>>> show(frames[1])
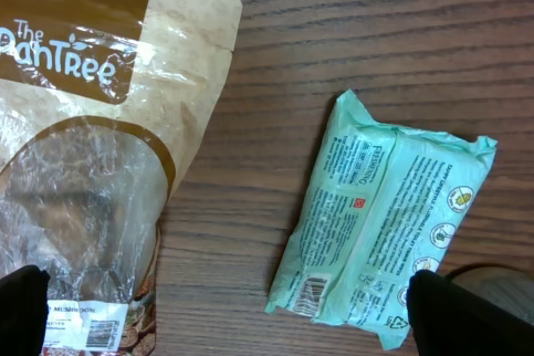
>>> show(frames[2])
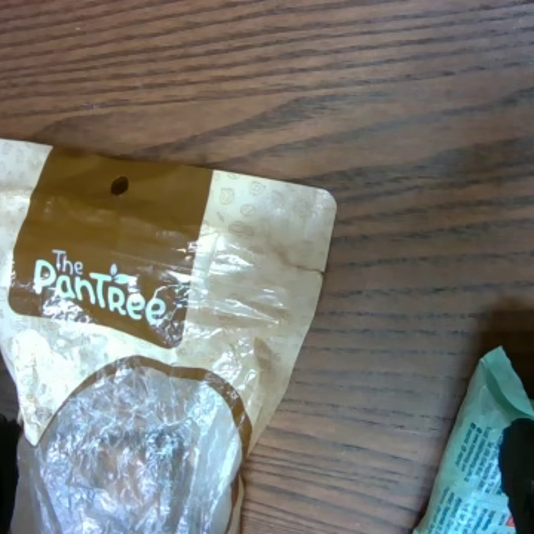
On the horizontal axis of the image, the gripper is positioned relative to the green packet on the left.
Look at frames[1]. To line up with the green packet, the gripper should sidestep right.
